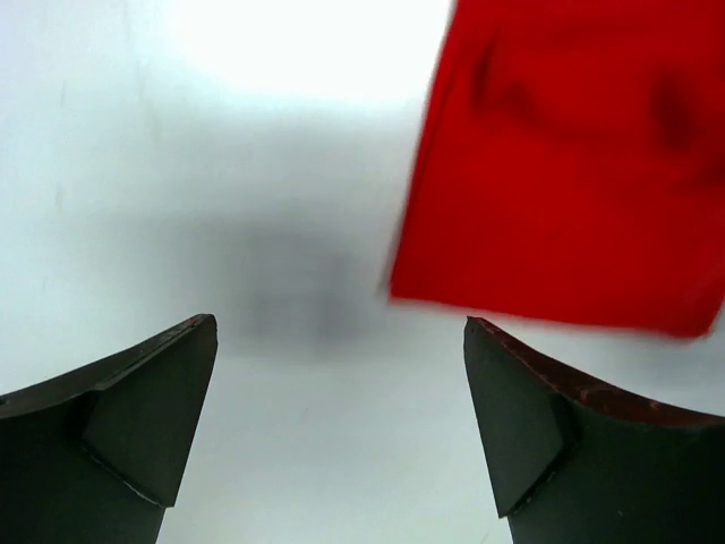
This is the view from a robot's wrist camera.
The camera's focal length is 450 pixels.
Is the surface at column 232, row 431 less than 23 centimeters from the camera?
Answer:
nope
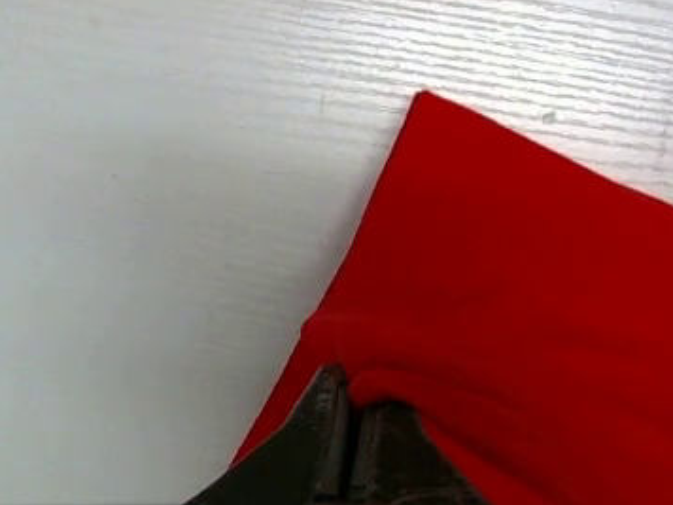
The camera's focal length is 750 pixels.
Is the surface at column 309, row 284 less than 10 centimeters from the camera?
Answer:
nope
